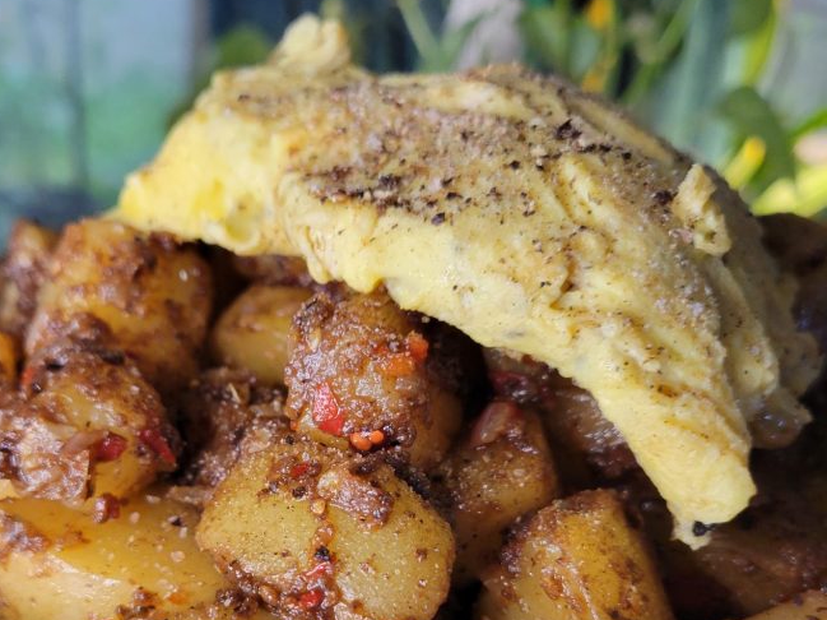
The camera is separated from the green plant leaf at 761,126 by 28.8 inches.
